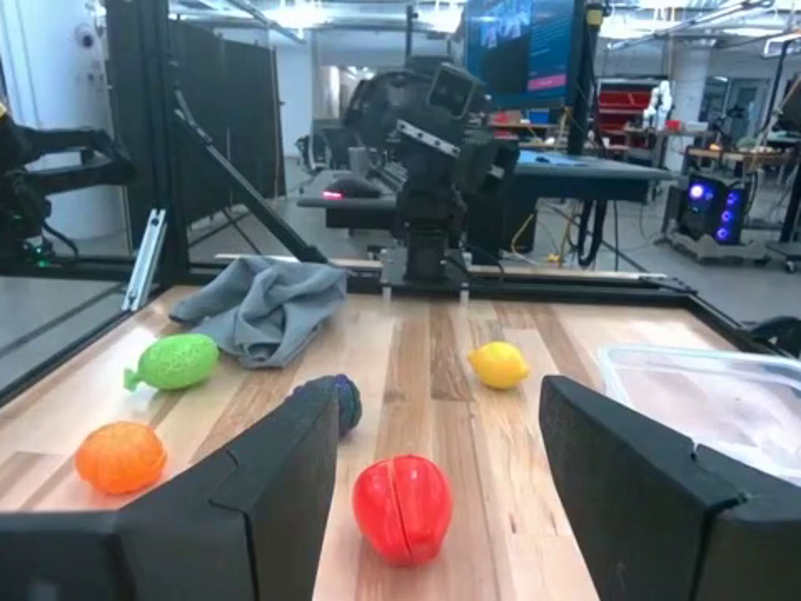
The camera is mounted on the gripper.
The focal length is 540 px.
Toward the lemon: must the green fruit near (x=177, y=361) shift left or right in the frame? right
If the camera-carrying gripper advances 59 cm, do the fingertips travel past the point even with the lemon? (Y/N) Y
